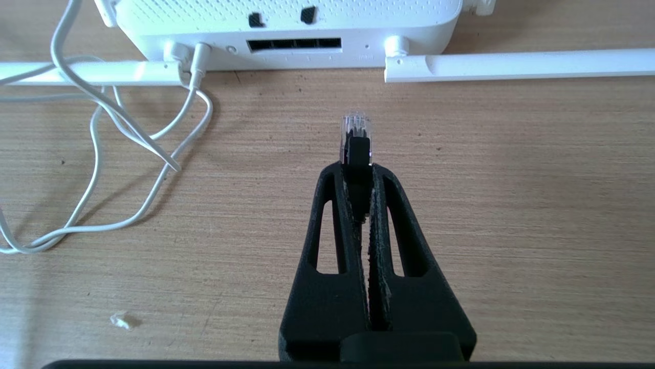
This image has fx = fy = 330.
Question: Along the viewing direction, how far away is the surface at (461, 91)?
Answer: The distance from the camera to the surface at (461, 91) comes out to 7.7 inches.

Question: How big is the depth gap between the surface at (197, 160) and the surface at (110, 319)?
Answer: Taking the surface at (110, 319) as the reference, the surface at (197, 160) is farther away by 1.1 inches.

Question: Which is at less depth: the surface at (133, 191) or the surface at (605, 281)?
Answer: Of the surface at (133, 191) and the surface at (605, 281), nearest the camera position is the surface at (605, 281).

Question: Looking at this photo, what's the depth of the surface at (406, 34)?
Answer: Judging by eye, the surface at (406, 34) is 7.2 inches from the camera.

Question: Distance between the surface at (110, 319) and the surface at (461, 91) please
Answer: Taking depth into account, the surface at (110, 319) and the surface at (461, 91) are 8.9 inches apart.

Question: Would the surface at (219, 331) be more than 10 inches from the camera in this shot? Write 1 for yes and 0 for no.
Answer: 0

